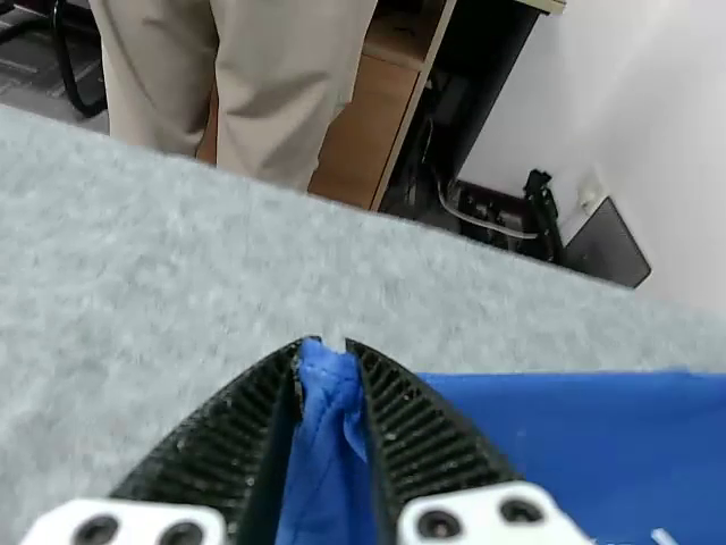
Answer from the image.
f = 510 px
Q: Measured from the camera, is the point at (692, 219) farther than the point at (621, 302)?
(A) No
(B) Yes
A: (B)
